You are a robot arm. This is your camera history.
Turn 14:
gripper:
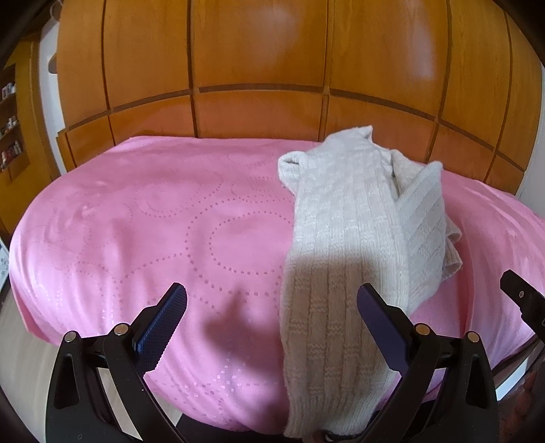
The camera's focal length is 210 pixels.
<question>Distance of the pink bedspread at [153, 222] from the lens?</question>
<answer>26 centimeters.</answer>
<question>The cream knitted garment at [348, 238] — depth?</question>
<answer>19 centimeters.</answer>
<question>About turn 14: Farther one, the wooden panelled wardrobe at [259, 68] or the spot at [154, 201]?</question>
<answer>The wooden panelled wardrobe at [259, 68].</answer>
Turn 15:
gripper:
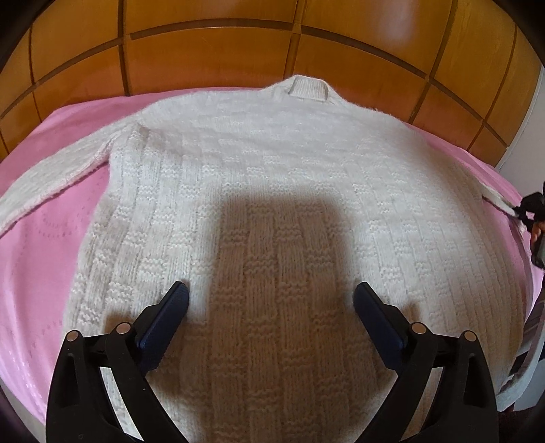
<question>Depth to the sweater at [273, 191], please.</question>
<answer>15 centimeters.</answer>
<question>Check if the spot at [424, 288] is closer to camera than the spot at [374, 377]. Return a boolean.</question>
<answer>False</answer>
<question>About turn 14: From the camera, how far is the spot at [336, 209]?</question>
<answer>23 centimeters.</answer>
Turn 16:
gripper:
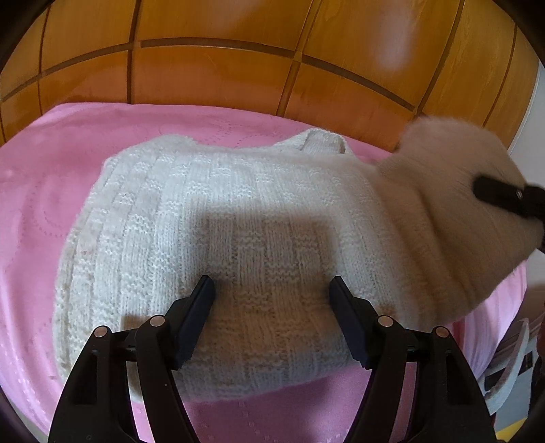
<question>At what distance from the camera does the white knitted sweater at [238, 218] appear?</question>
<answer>14 centimeters.</answer>
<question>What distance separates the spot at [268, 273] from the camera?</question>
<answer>12 centimeters.</answer>
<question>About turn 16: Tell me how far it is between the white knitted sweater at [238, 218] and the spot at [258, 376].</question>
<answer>10 centimeters.</answer>
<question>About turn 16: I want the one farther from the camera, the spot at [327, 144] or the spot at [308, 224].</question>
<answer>The spot at [327, 144].</answer>
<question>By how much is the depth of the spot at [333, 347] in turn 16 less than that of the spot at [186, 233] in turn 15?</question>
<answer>2 centimeters.</answer>
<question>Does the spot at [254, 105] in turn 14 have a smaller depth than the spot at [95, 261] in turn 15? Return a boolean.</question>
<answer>False</answer>
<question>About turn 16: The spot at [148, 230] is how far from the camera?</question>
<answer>12 centimeters.</answer>
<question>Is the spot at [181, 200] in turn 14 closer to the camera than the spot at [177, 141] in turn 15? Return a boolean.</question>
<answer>False</answer>
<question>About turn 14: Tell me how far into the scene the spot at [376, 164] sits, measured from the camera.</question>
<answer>25 centimeters.</answer>
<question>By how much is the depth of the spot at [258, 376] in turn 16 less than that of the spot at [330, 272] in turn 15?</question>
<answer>3 centimeters.</answer>
